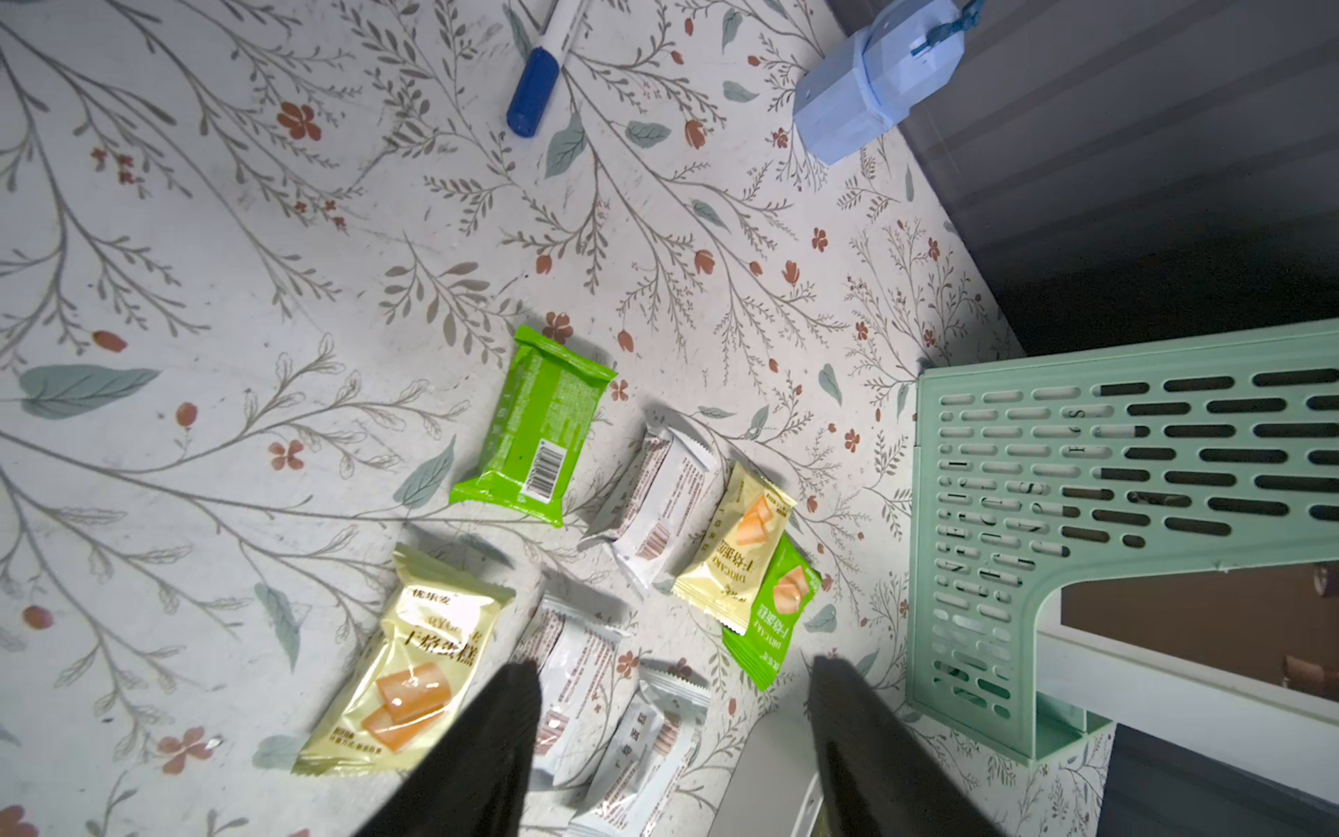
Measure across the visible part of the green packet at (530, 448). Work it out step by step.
Real size ≈ 7.8 cm
Edge pixels: (506, 507), (571, 350)
Size in the image = √((571 − 506)² + (507 − 350)²) = 170 px
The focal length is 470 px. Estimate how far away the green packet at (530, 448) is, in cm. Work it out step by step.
Depth = focal length × real size ÷ size in the image = 470 × 7.8 ÷ 170 = 21.6 cm
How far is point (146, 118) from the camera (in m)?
0.171
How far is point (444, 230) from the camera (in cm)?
22.0
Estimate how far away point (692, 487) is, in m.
0.265
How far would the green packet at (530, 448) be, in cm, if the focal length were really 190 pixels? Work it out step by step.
Depth = focal length × real size ÷ size in the image = 190 × 7.8 ÷ 170 = 8.7 cm
